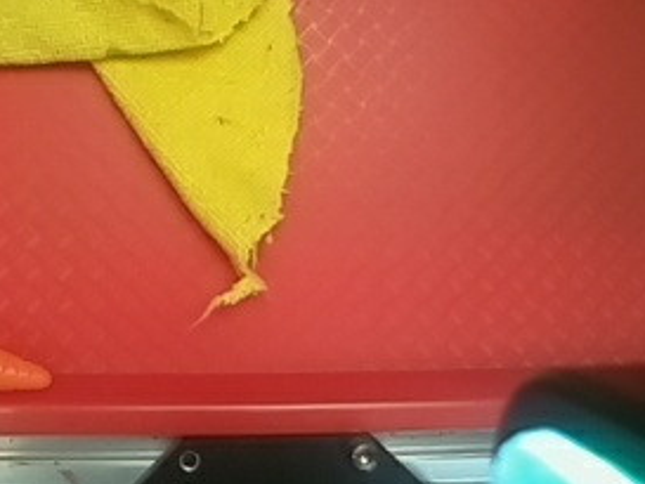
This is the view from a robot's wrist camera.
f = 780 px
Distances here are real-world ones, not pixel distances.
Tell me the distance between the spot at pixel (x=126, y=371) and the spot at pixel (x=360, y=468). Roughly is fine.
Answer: About 90 mm
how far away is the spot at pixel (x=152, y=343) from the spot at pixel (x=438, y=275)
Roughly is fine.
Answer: About 111 mm
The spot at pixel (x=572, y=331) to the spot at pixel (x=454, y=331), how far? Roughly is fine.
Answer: About 46 mm
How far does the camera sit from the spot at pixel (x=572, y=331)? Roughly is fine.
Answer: About 314 mm
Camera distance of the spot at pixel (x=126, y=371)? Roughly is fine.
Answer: About 286 mm
